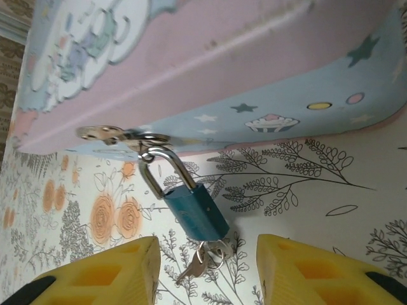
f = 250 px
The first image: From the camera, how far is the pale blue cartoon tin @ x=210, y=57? 4.3 centimetres.
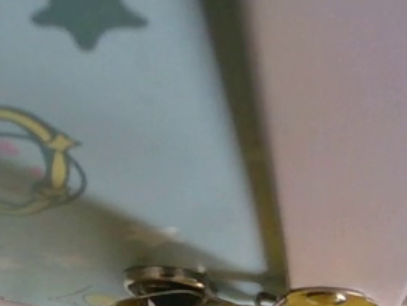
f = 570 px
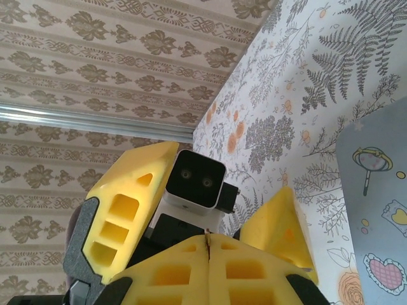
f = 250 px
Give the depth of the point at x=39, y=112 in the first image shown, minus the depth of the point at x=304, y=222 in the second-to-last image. 4.0 centimetres.
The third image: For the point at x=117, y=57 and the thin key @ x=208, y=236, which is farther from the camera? The point at x=117, y=57.
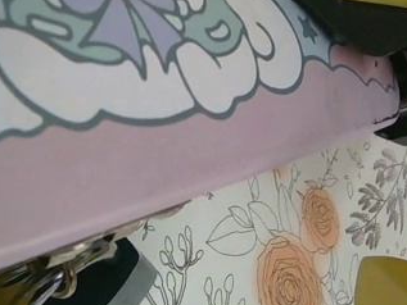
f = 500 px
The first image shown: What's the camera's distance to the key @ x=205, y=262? 12.5 centimetres.
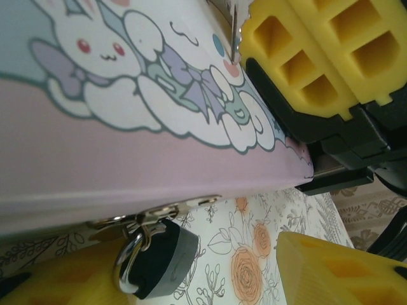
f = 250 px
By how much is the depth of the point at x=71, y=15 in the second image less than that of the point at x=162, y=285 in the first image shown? 10.6 centimetres.
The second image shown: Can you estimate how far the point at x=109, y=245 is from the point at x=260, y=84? 4.0 centimetres.
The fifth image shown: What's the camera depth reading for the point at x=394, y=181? 10.8 centimetres.
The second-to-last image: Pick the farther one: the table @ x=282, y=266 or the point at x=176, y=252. The table @ x=282, y=266.
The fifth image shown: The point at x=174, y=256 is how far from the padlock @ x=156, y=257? 0.6 centimetres.
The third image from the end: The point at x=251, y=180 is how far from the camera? 40.1 centimetres.
